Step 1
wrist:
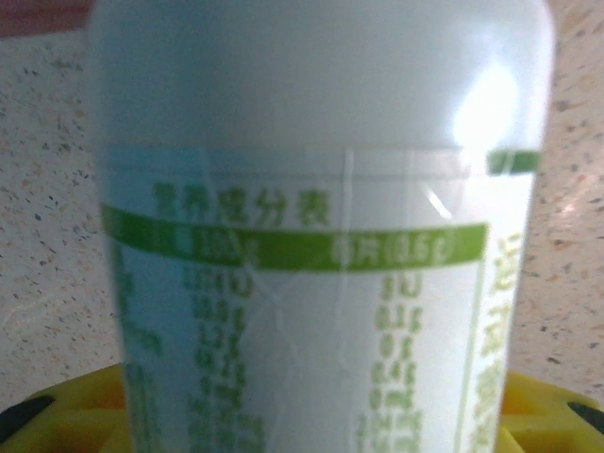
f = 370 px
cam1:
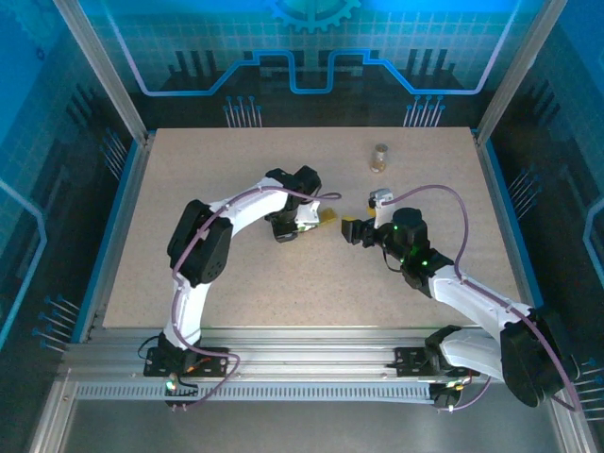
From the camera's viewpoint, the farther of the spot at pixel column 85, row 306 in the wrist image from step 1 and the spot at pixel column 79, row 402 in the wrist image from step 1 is the spot at pixel column 85, row 306 in the wrist image from step 1.
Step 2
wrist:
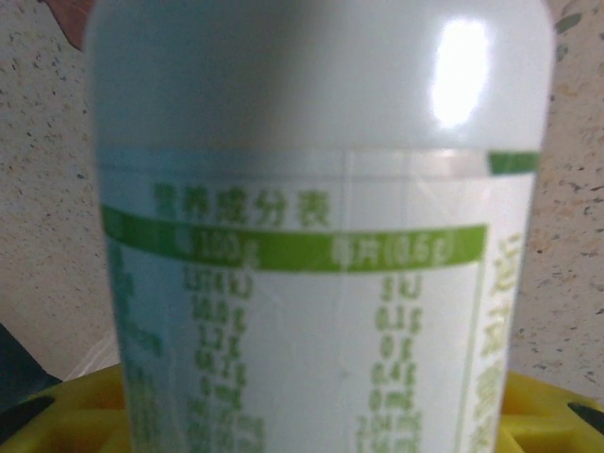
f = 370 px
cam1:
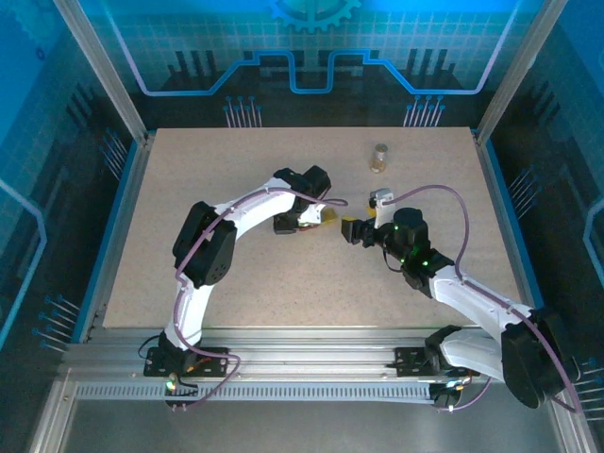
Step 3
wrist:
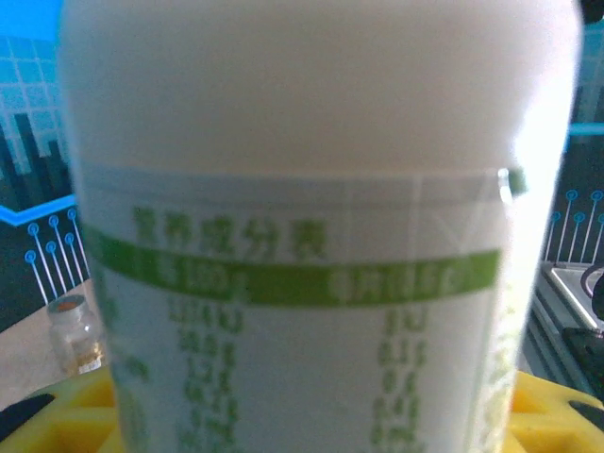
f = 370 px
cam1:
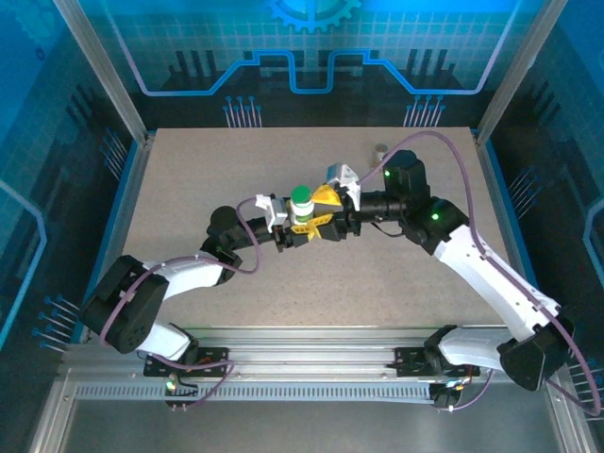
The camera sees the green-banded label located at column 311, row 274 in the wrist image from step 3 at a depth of 41 millimetres.
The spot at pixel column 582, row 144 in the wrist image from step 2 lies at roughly 93 millimetres from the camera.
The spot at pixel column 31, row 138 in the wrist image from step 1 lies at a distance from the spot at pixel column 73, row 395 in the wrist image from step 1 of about 99 millimetres.
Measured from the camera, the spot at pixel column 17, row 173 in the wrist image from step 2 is 206 millimetres away.
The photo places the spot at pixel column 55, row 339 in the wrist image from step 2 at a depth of 404 millimetres.
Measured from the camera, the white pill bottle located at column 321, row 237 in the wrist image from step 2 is 44 millimetres away.
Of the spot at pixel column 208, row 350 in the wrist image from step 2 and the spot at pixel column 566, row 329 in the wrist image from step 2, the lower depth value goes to the spot at pixel column 208, row 350 in the wrist image from step 2.
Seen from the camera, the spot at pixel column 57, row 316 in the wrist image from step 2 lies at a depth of 348 millimetres.
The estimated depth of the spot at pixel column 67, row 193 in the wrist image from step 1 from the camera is 133 millimetres.
